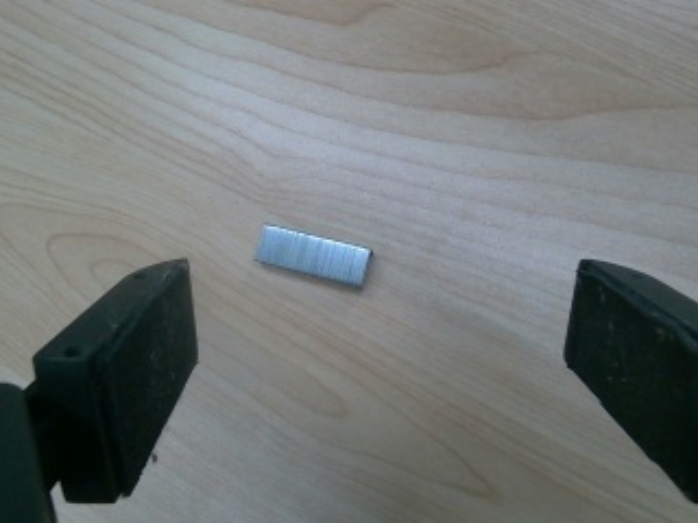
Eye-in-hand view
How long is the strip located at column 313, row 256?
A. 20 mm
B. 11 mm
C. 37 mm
C
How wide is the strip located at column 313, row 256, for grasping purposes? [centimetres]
1.2 cm
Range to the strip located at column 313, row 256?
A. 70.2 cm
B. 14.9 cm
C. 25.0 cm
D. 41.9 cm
B
